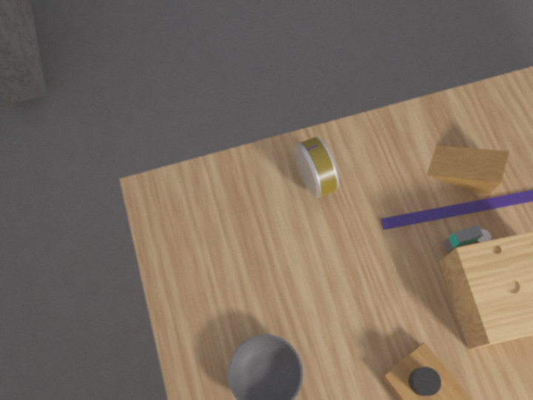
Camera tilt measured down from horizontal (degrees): 69
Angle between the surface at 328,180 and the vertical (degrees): 36
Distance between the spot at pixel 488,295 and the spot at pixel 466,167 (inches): 8.2
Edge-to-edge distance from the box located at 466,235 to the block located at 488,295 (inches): 0.4
